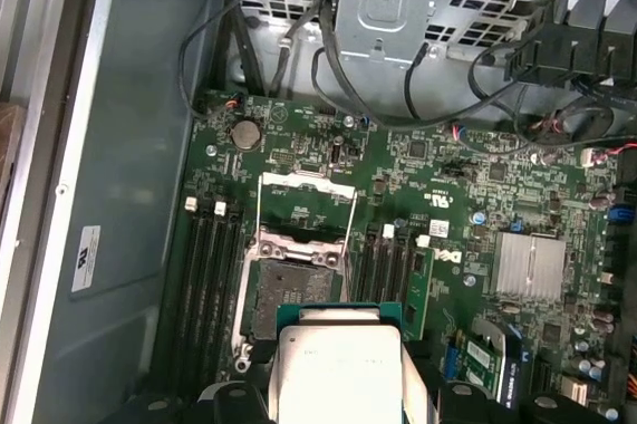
Edge to edge, how wide is the finned heat sink (millimetres)? Leave out the unit. -> 46
Judging from the image, how far is the coin battery located at (x=248, y=133) from the finned heat sink located at (x=529, y=266) (millimetres)? Leave out the unit. -> 214
what is distance of the finned heat sink to the camera
Report lengths in millimetres. Leave out the unit. -> 300
